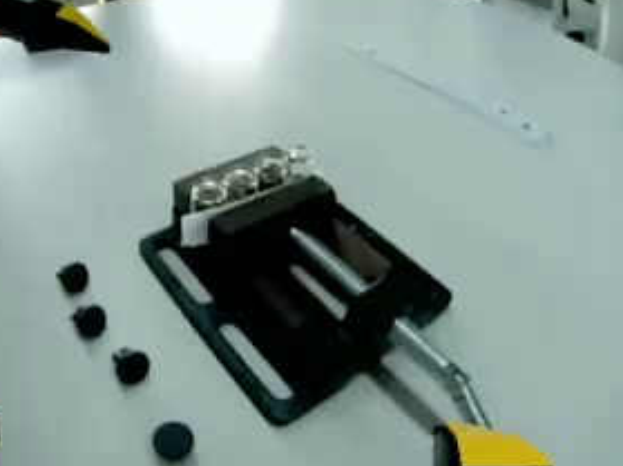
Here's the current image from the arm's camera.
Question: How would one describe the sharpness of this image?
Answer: Soft and slightly blurred

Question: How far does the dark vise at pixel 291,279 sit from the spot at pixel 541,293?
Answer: 7.1 in.

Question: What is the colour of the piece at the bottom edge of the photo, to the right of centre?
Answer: The piece is mainly bright yellow, with a black part on its left side.

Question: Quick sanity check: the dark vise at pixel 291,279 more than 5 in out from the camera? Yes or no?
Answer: Yes.

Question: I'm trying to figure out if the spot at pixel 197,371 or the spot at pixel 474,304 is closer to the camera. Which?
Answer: The spot at pixel 197,371.

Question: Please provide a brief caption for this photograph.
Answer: Glass vials clamped in a vise on a table

